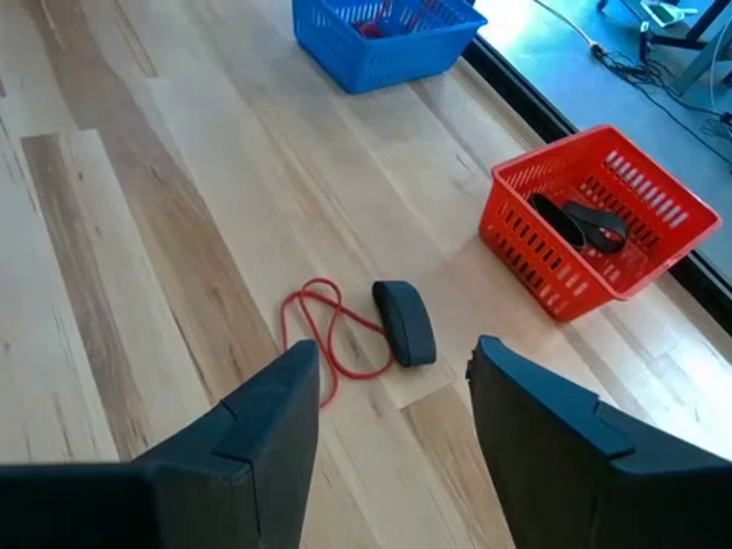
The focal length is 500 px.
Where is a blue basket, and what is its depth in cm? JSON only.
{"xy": [372, 60], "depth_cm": 39.1}
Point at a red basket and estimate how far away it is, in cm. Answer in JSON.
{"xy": [590, 168], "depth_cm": 40.4}
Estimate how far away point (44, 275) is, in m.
0.255
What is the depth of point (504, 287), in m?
0.337
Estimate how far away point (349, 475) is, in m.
0.238
